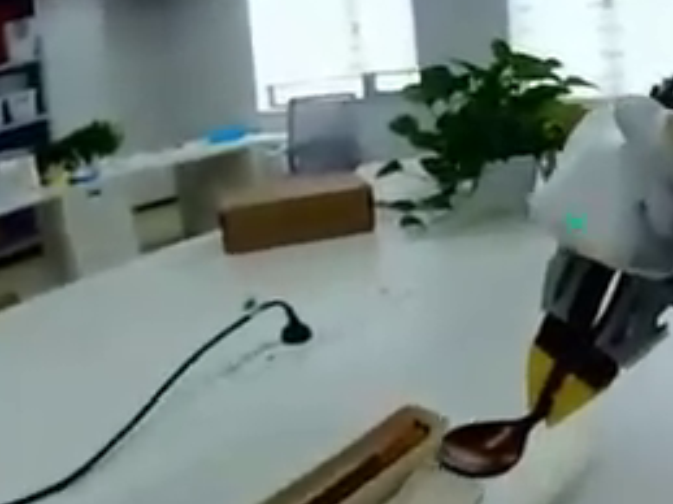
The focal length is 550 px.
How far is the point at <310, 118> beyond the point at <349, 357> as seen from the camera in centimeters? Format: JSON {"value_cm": 260.3}
